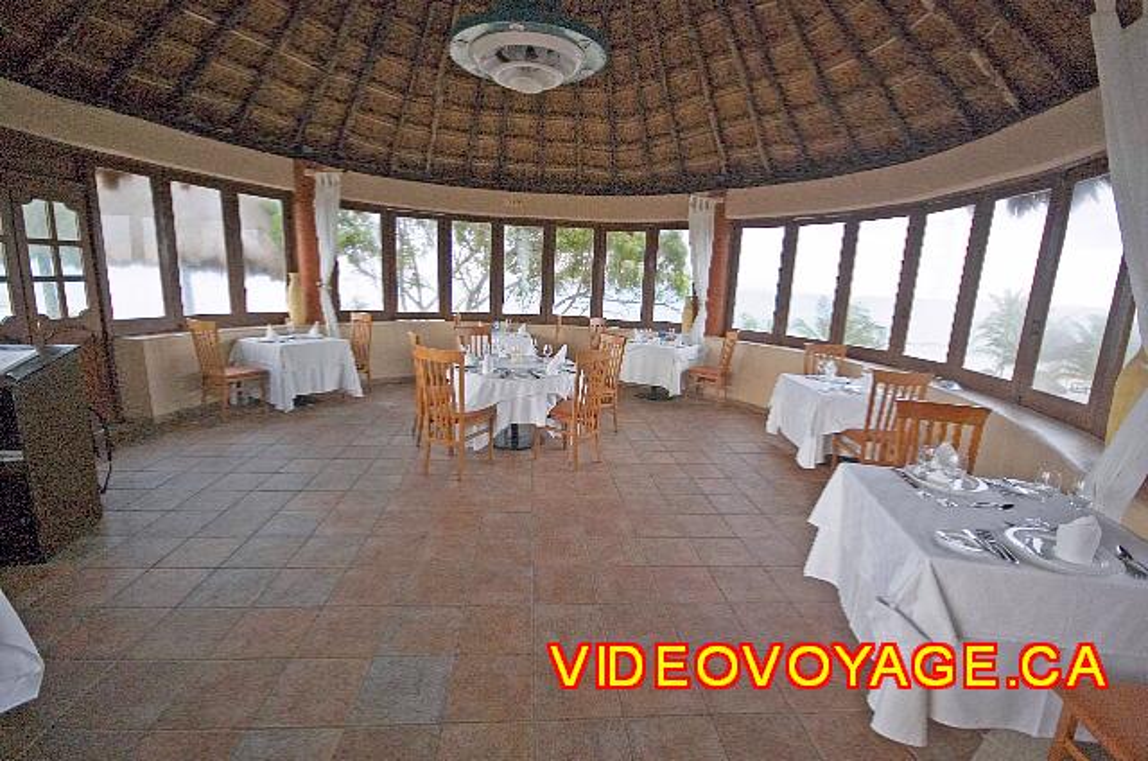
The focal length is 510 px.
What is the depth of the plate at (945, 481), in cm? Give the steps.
Edges: (905, 475), (988, 487)
True span ≈ 35.6 cm
Span in pixels = sqrt((988 - 905)^2 + (487 - 475)^2) = 84 px
Distance = focal length * true span / span in pixels = 510 * 35.6 / 84 = 216.1 cm
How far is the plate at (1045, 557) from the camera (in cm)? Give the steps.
Edges: (1002, 533), (1118, 572)
True span ≈ 39.4 cm
Span in pixels = sqrt((1118 - 1002)^2 + (572 - 533)^2) = 122 px
Distance = focal length * true span / span in pixels = 510 * 39.4 / 122 = 164.7 cm
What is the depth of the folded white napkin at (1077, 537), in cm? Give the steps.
Edges: (1083, 516), (1083, 565)
True span ≈ 15.6 cm
Span in pixels = 565 - 516 = 49 px
Distance = focal length * true span / span in pixels = 510 * 15.6 / 49 = 162.4 cm
